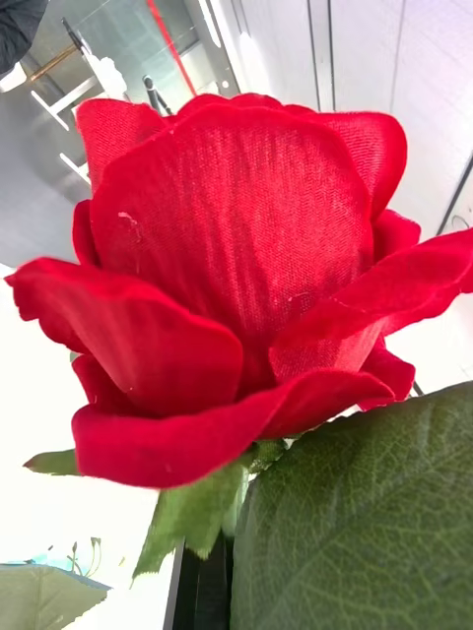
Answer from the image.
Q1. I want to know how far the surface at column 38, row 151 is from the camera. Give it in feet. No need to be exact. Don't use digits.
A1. eleven feet

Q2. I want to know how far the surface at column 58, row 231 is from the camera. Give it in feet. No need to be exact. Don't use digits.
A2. nine feet

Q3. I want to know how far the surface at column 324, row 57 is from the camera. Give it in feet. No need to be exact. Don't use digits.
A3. twelve feet

